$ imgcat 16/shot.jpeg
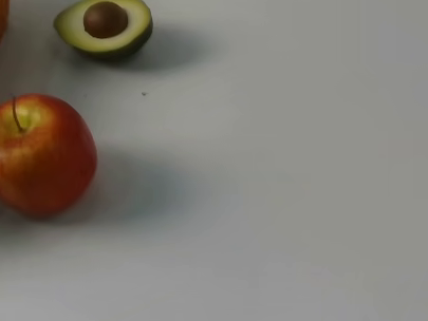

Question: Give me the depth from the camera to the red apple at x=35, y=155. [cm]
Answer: 41.9 centimeters

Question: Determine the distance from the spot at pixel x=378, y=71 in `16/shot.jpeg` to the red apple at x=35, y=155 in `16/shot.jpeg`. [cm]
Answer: 29.2 centimeters

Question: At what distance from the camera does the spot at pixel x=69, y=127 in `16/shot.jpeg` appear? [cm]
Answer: 43.5 centimeters

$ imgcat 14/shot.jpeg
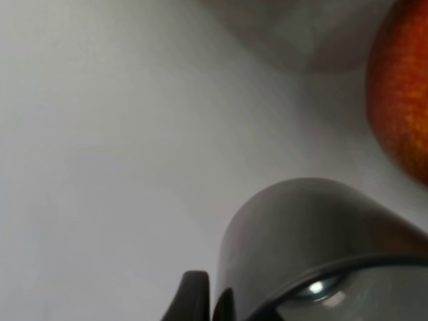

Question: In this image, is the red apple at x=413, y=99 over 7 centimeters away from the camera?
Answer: Yes

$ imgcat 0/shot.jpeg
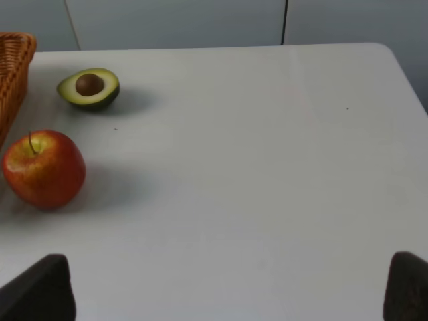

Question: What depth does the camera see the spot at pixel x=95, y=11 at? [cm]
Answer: 80.9 centimeters

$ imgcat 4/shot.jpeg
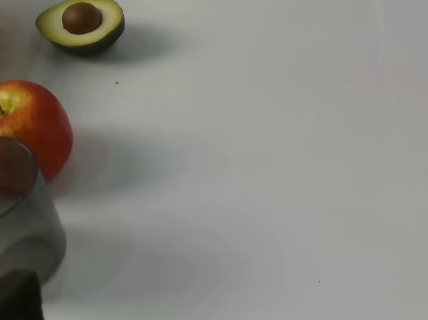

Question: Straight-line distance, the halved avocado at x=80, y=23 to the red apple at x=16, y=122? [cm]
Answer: 16.0 centimeters

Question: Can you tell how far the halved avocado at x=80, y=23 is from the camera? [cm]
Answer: 54.1 centimeters

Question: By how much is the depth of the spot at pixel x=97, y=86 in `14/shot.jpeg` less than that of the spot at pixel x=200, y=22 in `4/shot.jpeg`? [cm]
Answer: 41.9 centimeters

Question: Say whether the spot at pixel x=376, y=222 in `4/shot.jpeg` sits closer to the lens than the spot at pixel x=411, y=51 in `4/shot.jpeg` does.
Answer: Yes

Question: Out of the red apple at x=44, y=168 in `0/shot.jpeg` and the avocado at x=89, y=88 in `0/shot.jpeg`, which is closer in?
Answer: The red apple

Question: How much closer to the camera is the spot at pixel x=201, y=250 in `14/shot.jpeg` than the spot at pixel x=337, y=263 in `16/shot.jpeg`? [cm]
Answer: 24.6 centimeters

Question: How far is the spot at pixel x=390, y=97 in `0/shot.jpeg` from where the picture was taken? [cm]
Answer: 57.1 centimeters

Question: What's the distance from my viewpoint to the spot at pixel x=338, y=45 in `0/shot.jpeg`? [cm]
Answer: 66.0 centimeters

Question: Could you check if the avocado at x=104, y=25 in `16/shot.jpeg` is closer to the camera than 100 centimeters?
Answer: Yes

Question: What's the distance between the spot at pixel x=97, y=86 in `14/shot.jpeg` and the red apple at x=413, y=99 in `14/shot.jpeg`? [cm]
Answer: 11.4 centimeters

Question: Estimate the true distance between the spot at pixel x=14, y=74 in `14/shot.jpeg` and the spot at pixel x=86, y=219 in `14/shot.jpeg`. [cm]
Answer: 6.4 centimeters

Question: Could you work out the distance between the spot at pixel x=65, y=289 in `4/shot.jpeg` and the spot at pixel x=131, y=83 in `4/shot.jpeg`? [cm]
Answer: 21.0 centimeters

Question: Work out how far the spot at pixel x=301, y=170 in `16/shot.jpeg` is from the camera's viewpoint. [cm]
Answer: 48.0 centimeters

